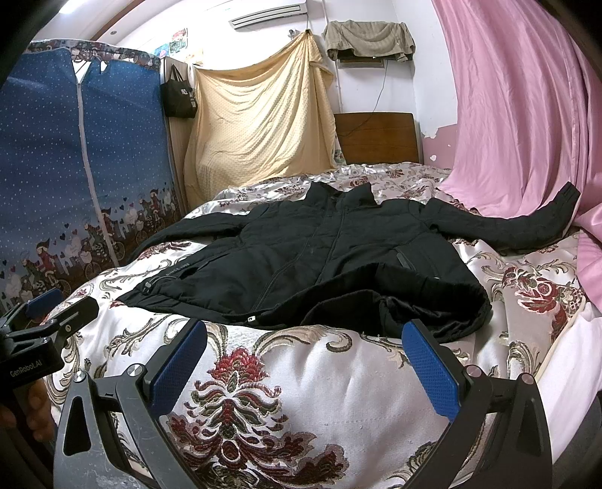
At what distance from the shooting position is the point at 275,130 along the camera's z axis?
1.53 m

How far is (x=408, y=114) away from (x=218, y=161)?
1645 millimetres

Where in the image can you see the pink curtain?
[526, 113]

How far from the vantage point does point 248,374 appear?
0.459 feet

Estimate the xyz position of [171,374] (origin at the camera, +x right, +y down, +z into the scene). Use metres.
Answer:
(-0.050, 0.046, 0.070)

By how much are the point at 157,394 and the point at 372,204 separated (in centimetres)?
73.2

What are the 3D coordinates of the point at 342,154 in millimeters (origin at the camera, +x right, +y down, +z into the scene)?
(344, -854, 1818)

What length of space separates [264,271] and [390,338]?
0.21 meters

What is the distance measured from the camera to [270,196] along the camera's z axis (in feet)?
3.37

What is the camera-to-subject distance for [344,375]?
0.435ft

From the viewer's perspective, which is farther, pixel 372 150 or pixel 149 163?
pixel 372 150

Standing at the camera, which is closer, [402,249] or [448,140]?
[402,249]

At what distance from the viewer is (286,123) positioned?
5.022 feet

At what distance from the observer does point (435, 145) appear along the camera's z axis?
1.48 metres

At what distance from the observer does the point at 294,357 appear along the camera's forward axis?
0.15 meters

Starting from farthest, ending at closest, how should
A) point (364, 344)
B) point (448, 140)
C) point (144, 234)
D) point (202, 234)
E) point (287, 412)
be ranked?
1. point (448, 140)
2. point (144, 234)
3. point (202, 234)
4. point (364, 344)
5. point (287, 412)

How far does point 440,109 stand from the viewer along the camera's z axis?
3.981 ft

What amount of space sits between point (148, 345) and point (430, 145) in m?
2.10
